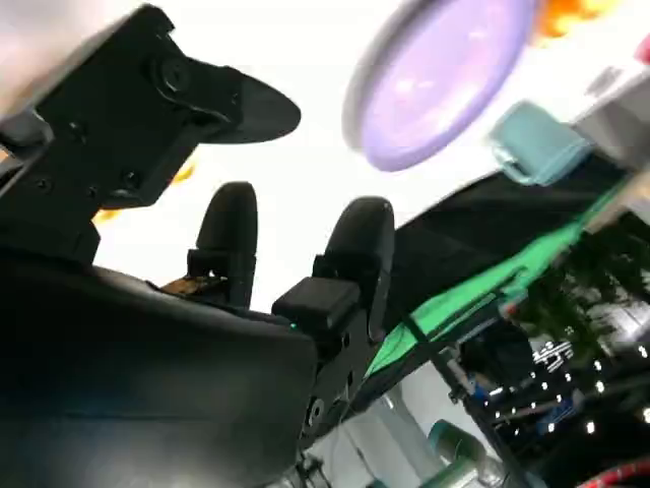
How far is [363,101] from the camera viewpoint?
342mm

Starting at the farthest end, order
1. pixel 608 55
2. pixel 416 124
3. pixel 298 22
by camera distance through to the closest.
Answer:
pixel 608 55, pixel 416 124, pixel 298 22

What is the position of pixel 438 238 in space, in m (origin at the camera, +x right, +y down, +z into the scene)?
(0.270, -0.023, 0.953)

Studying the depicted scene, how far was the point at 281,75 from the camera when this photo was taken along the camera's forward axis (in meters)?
0.277

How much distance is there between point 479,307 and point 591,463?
469.1 cm

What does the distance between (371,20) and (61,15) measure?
191 mm

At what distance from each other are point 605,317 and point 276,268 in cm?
455.5

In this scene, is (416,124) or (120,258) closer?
(120,258)

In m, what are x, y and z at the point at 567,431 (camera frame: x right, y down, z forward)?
(2.933, 2.232, 4.776)

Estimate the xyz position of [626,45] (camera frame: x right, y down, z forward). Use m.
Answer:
(0.455, -0.307, 0.597)

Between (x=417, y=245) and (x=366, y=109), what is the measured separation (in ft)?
2.111

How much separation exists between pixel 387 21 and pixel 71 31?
20.5cm

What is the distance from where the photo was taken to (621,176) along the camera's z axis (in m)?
0.975

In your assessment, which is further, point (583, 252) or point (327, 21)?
point (583, 252)

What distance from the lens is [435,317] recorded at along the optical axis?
3.127ft

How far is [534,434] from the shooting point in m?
4.904

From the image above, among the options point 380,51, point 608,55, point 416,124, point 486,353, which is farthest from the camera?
point 486,353

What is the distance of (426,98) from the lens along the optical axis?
0.390 meters

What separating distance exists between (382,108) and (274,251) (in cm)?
21.5

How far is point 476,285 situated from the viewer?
95.8 cm

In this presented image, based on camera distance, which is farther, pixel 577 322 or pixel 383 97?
pixel 577 322

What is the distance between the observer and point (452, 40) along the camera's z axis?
0.344 m

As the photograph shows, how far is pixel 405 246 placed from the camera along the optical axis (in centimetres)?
95.0
